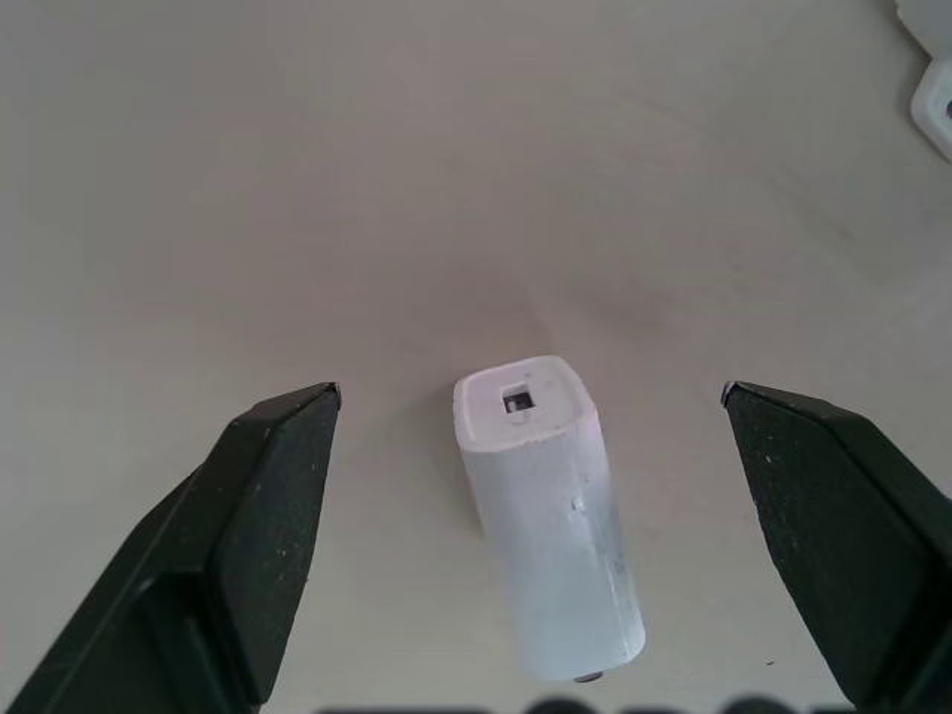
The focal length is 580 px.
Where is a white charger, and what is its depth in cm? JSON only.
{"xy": [546, 533], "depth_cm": 10.2}
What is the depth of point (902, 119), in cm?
11.3
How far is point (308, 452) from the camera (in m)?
0.09
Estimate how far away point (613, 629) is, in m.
0.11
